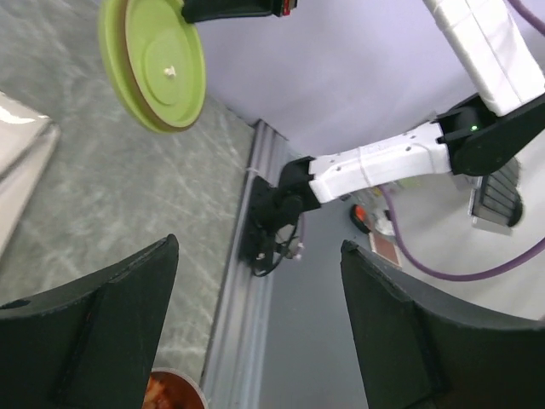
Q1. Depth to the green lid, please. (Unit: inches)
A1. I'd estimate 9.7 inches.

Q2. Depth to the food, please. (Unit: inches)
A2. I'd estimate 13.2 inches.

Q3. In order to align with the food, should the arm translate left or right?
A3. Easy: left.

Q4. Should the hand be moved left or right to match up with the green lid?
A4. The answer is left.

